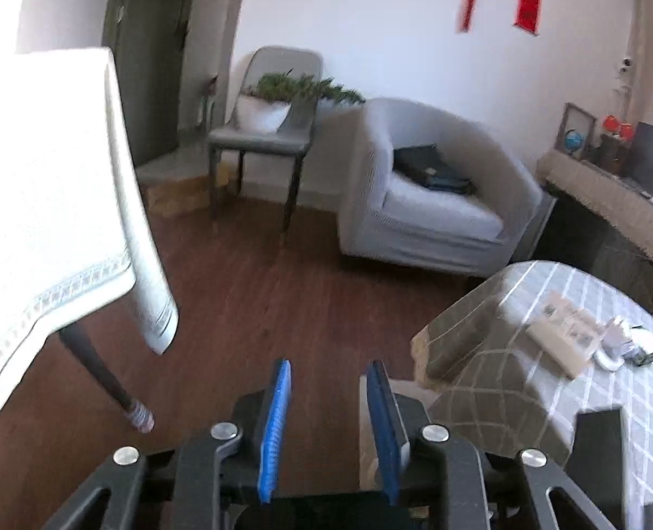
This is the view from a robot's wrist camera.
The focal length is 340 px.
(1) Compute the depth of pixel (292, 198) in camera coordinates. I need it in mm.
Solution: 1299 millimeters
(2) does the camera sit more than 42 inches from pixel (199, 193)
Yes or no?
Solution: yes
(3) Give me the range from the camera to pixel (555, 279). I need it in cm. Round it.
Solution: 42 centimeters
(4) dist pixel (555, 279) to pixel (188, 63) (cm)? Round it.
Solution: 277 centimeters
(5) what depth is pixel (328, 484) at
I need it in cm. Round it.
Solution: 60 centimeters
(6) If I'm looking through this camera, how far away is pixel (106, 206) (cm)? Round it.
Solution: 31 centimeters
